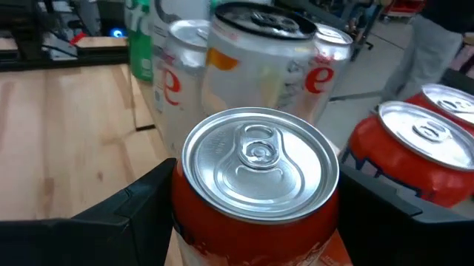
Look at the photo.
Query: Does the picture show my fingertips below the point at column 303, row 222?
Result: no
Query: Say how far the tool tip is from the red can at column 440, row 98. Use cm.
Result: 16.0 centimetres
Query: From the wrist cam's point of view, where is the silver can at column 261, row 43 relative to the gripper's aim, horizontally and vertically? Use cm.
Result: right 0.1 centimetres, up 5.5 centimetres
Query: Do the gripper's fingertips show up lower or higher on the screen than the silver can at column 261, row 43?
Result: lower
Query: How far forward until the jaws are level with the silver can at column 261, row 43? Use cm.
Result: 1.6 centimetres
